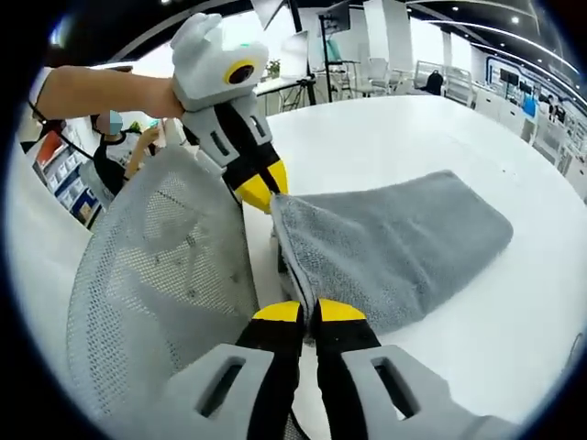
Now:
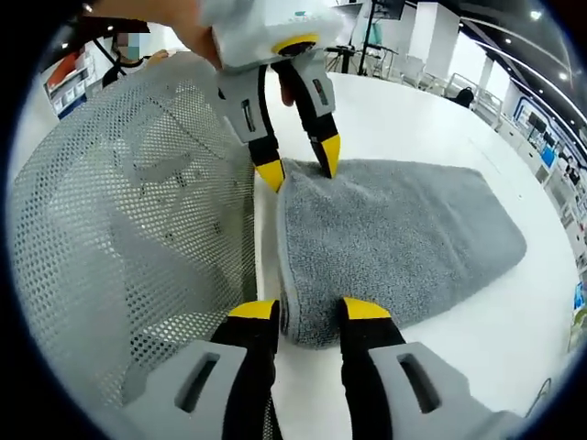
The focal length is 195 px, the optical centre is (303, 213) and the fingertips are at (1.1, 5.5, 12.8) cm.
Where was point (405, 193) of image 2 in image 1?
[372, 222]
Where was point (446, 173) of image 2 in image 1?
[411, 188]
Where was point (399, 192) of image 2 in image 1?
[366, 220]
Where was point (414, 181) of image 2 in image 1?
[378, 209]
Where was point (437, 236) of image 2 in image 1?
[404, 257]
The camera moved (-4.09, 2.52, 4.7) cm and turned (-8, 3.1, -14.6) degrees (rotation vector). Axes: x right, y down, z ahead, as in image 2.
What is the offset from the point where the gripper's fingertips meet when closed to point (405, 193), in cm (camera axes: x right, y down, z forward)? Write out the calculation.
In image 1: (372, 222)
Lens distortion: too large to triangulate
Depth by eye ≈ 18.3 cm
Right of the camera ≈ 10.6 cm
Down from the camera ≈ -2.1 cm
From the fingertips = (right, down, depth) - fingertips = (10.6, -2.1, 18.3) - (1.1, 5.5, 12.8) = (9.5, -7.6, 5.5) cm
Between the fingers? no
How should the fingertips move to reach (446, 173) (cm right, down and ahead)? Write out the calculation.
In image 1: (411, 188)
Lens distortion: too large to triangulate
Depth by eye ≈ 21.0 cm
Right of the camera ≈ 19.4 cm
Down from the camera ≈ -5.5 cm
From the fingertips = (right, down, depth) - fingertips = (19.4, -5.5, 21.0) - (1.1, 5.5, 12.8) = (18.3, -11.0, 8.2) cm
Between the fingers? no
